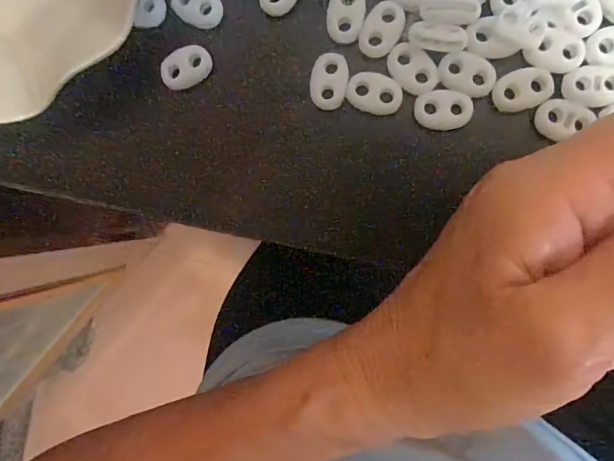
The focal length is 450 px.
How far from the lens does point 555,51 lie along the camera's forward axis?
17.1 centimetres

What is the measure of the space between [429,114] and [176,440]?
0.575 feet

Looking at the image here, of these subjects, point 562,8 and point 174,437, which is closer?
point 562,8

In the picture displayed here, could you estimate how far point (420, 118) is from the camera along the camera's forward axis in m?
0.182

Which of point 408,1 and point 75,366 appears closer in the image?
point 408,1

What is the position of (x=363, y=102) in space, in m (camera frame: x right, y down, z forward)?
(0.023, -0.052, 0.182)

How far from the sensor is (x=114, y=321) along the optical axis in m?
1.007

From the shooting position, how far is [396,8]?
0.179m

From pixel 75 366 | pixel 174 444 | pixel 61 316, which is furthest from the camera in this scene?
pixel 75 366

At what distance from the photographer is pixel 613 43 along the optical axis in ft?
0.556

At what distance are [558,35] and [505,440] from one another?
202 mm

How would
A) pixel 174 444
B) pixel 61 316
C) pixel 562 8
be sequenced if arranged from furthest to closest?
1. pixel 61 316
2. pixel 174 444
3. pixel 562 8

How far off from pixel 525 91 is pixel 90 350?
103.9 centimetres

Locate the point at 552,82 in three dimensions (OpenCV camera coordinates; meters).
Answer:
(0.095, -0.057, 0.173)

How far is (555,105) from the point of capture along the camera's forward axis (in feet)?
0.566

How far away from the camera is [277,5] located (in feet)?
0.607

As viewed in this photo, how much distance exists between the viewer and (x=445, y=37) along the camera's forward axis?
0.571ft

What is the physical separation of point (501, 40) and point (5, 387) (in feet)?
3.168

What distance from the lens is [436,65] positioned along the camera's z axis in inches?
7.02

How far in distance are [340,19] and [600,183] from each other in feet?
0.385

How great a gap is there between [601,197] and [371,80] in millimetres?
98

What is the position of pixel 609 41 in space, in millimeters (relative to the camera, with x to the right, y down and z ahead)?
(114, -71, 170)

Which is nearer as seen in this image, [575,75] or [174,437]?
[575,75]
